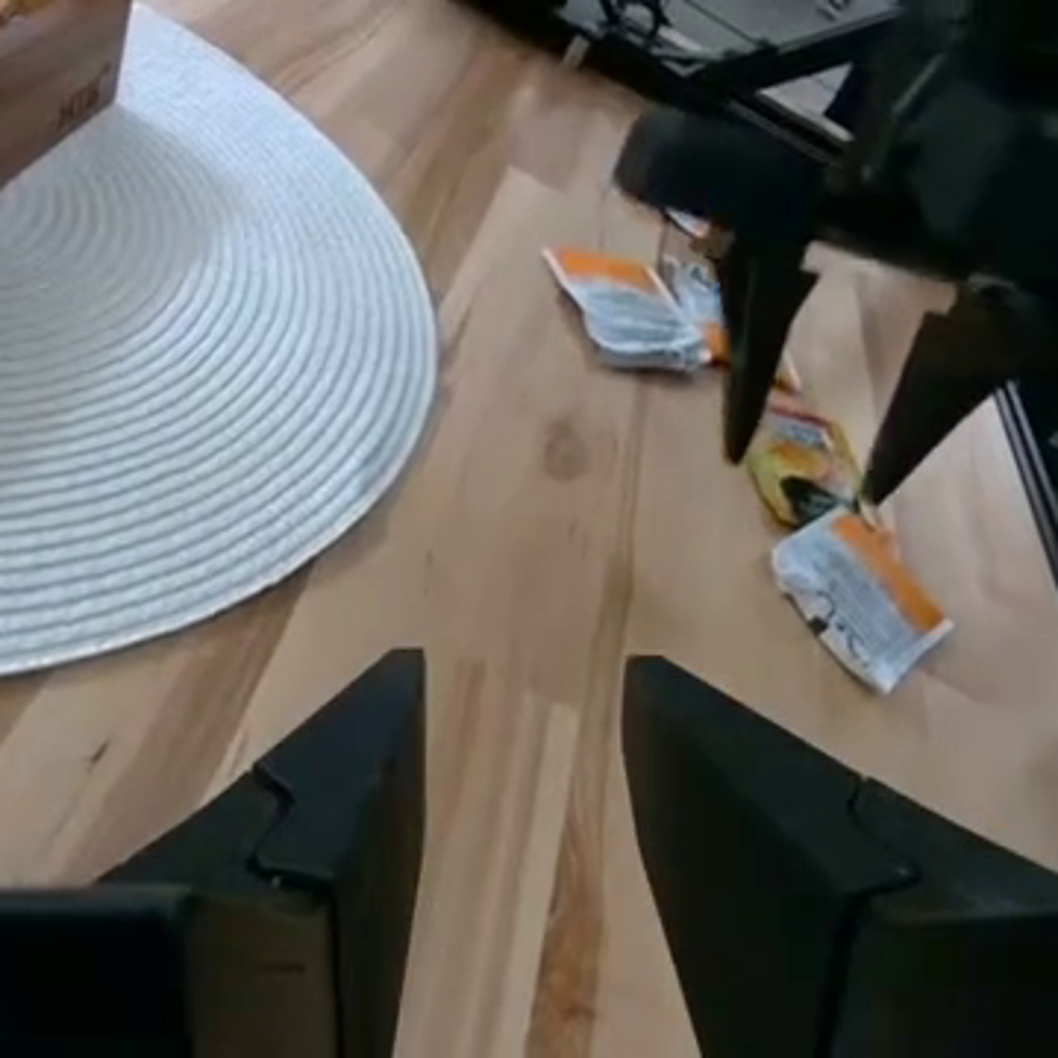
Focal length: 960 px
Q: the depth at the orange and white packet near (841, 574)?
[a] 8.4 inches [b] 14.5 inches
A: b
